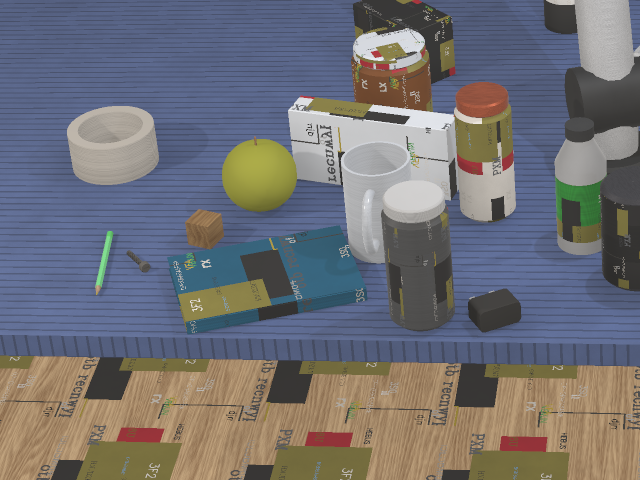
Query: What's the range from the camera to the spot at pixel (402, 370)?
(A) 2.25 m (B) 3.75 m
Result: B
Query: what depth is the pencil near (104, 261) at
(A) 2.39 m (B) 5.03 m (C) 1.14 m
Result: A
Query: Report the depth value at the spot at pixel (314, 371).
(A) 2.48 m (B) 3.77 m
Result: B
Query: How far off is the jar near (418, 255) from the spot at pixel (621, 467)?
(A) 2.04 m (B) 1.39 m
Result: B
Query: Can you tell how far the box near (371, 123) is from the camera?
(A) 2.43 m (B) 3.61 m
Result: A
